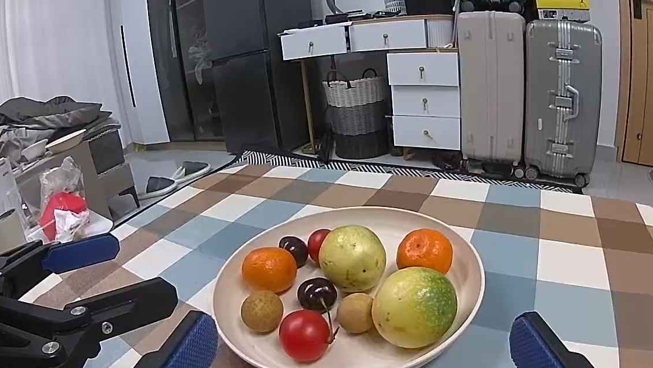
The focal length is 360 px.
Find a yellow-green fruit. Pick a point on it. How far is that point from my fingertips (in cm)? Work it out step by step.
Where the fingertips would meet: pixel (367, 314), depth ≈ 12.9 cm
Yellow-green fruit: pixel (354, 311), depth ≈ 24.3 cm
Ahead = object depth - fingertip depth = 24.3 - 12.9 = 11.4 cm
Right of the fingertips ≈ -0.8 cm
Down from the fingertips ≈ 3.0 cm
Straight-line distance = √(ahead² + right² + down²) = √(11.4² + (-0.8)² + 3.0²) = 11.8 cm
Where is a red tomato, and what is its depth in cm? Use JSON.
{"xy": [303, 329], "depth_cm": 22.4}
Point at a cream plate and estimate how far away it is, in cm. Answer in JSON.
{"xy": [354, 361], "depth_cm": 23.1}
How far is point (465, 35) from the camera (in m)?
1.57
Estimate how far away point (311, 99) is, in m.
2.36
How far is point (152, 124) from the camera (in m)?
3.08
